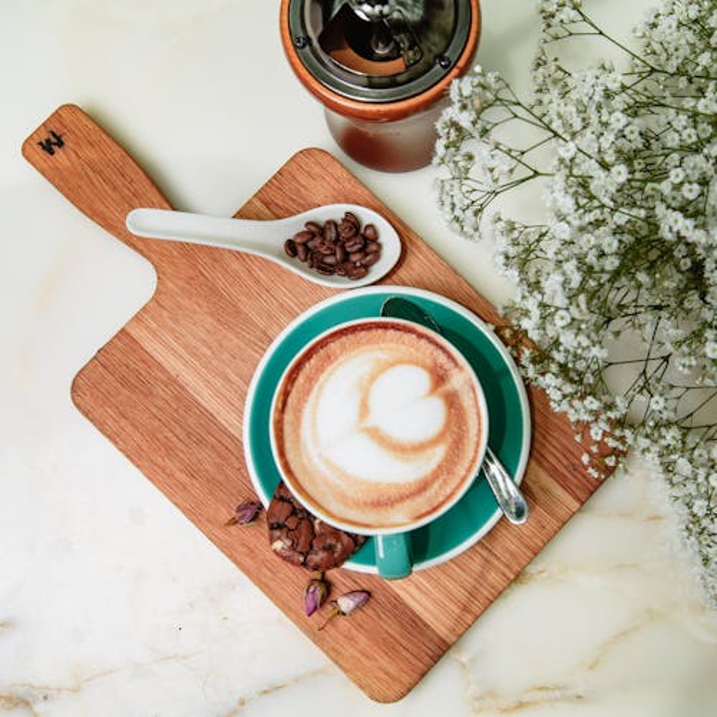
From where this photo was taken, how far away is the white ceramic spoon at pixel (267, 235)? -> around 27.0 in
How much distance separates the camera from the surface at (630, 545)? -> around 28.0 in
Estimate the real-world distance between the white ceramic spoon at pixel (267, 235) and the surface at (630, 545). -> around 9.8 in
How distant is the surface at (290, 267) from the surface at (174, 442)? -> around 4.2 in
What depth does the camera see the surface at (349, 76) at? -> around 24.8 in
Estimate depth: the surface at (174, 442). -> around 27.4 in
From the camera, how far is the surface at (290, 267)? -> around 27.0 in
